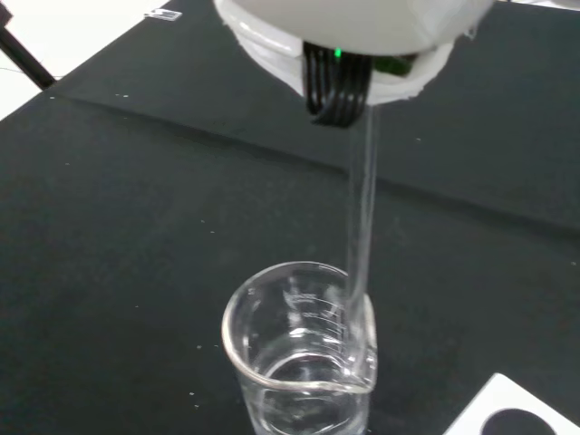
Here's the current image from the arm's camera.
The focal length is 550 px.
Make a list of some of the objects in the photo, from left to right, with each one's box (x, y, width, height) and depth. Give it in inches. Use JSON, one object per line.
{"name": "clear glass beaker", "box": [222, 262, 155, 173], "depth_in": 12.6}
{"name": "white card with black circle", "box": [444, 373, 136, 62], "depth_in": 8.9}

